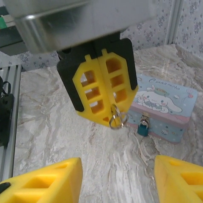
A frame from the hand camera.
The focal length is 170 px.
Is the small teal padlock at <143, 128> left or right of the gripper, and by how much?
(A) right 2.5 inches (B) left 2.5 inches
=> (A) right 2.5 inches
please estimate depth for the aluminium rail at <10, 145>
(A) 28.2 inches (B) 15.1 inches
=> (B) 15.1 inches
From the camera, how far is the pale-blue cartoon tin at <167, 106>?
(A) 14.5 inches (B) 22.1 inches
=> (A) 14.5 inches
